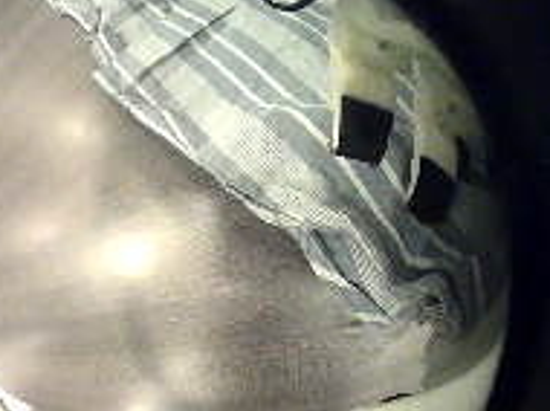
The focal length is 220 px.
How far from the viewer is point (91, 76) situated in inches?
4.62

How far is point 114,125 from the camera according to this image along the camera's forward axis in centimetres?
12.2

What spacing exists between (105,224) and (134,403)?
0.202m

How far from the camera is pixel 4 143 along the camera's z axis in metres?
0.099

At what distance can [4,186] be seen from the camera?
0.328 feet

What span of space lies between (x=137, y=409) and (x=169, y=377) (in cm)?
8.0

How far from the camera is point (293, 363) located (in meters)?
0.153

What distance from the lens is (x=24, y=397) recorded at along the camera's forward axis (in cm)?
9.7

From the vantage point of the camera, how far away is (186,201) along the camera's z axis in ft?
0.437

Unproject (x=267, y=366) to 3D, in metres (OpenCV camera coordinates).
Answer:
(0.009, 0.117, 0.151)

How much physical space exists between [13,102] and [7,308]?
0.869 feet

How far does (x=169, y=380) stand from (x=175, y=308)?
0.264 feet

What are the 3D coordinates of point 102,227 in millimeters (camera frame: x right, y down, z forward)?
(-119, 10, 123)

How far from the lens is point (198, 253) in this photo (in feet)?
0.446

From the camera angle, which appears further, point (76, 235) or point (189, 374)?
point (189, 374)

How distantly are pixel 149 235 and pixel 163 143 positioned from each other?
2.49 inches

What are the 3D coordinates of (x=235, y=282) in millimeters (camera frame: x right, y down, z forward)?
(-23, 49, 141)

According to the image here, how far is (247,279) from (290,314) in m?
0.040

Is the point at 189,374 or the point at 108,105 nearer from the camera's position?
the point at 108,105

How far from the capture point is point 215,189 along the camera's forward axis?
136mm
